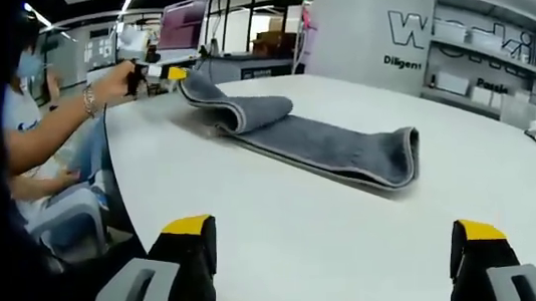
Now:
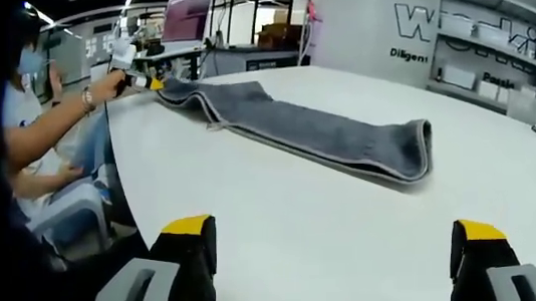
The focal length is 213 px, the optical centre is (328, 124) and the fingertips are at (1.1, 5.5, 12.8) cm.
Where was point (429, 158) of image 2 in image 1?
[415, 164]
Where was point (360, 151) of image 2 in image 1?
[348, 158]
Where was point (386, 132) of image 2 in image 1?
[375, 141]
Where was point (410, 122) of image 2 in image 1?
[397, 130]
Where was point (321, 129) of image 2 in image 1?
[311, 138]
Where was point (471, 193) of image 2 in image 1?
[459, 198]
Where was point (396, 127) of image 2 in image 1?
[385, 136]
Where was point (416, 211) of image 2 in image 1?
[404, 216]
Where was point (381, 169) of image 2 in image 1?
[367, 177]
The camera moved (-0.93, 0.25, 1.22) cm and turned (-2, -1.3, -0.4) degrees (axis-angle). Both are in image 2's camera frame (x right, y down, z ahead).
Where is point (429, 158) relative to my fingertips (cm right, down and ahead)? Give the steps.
In image 1: (415, 164)
Lens distortion: small
Without the rotation = (415, 164) rotated by (2, 1.3, 0.4) degrees = (420, 157)
Shift in x = 420 - 429 = -9 px, too small to triangulate
Depth by eye ≈ 29.3 cm
Right of the camera ≈ 15.1 cm
Down from the camera ≈ 5.1 cm
From the fingertips = (right, down, depth) - fingertips = (15.1, 5.1, 29.3) - (1.1, 5.5, 12.8) = (14.0, -0.4, 16.5) cm
Between the fingers? no
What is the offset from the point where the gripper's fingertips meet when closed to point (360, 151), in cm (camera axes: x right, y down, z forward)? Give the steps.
In image 1: (348, 158)
Lens distortion: small
Without the rotation = (348, 158) rotated by (2, 1.3, 0.4) degrees = (353, 151)
Shift in x = 353 - 360 = -7 px, too small to triangulate
Depth by eye ≈ 31.4 cm
Right of the camera = (x - centre x) * depth / focal length = (360 - 328) * 31.4 / 213 = 4.7 cm
Down from the camera = (y - centre y) * depth / focal length = (151 - 124) * 31.4 / 213 = 4.0 cm
From the fingertips = (right, down, depth) - fingertips = (4.7, 4.0, 31.4) - (1.1, 5.5, 12.8) = (3.6, -1.5, 18.6) cm
Between the fingers? no
